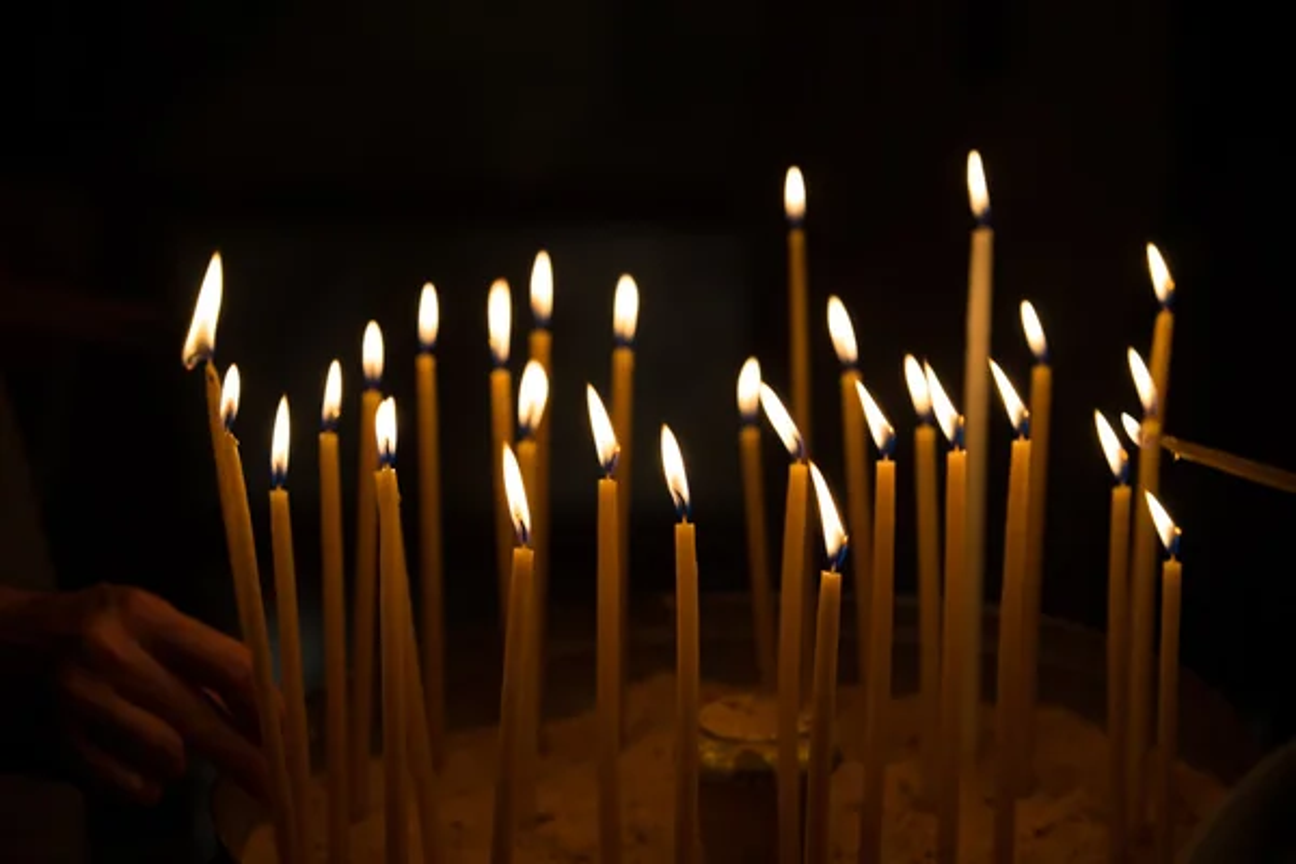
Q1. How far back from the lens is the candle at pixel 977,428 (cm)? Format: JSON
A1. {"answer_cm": 88.5}

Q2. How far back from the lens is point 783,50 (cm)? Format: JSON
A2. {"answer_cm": 107.5}

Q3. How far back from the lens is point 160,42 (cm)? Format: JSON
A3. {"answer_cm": 102.9}

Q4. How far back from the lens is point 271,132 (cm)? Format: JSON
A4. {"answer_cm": 105.9}

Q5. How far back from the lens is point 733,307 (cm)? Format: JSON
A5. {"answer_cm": 113.0}

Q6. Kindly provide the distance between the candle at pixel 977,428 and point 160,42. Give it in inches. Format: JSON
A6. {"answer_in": 16.5}

